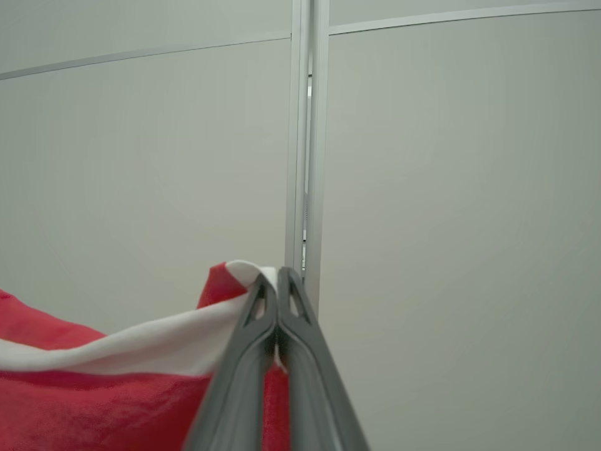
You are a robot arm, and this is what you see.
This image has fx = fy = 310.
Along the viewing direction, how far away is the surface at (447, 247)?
about 0.600 meters

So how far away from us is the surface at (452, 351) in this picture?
about 0.577 meters

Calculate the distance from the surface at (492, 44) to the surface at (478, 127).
about 0.149 meters

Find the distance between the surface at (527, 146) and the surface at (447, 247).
about 0.219 meters

